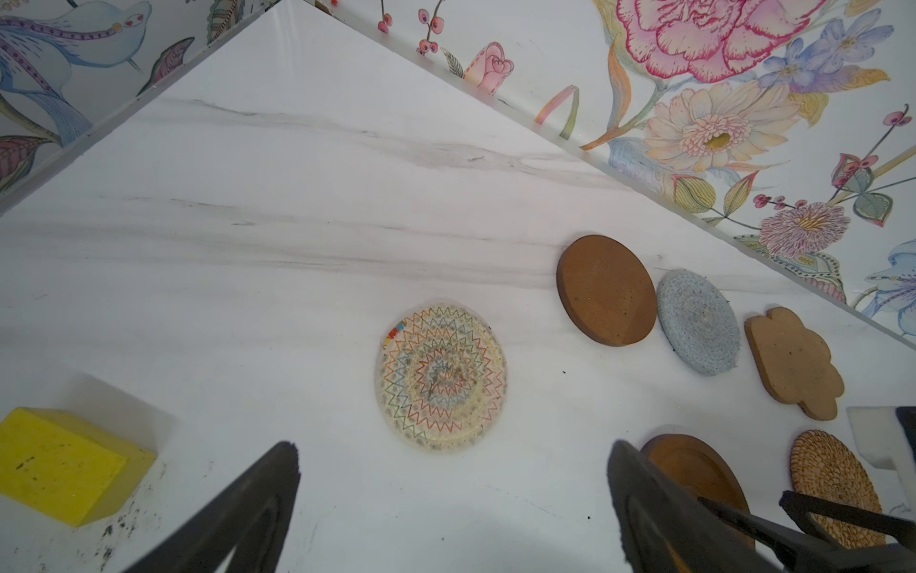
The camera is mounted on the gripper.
Q1. When the gripper slides sideways to push the yellow block located at (71, 470), which side of the gripper trails, left or right, from the camera's view?
A1. right

Q2. Trimming one side off the image so that the plain dark brown disc coaster located at (606, 287) is cut out, which side goes, the left or right?
A2. right

Q3. Suppose the grey woven coaster located at (698, 321) gets flicked horizontally so it crosses the whole picture before leaving. Does it go left or right?
A3. left

Q4. Scanning the gripper left-to-right across the camera view, does it line up with the yellow block located at (71, 470) after or before crossing where it is now?
A4. before

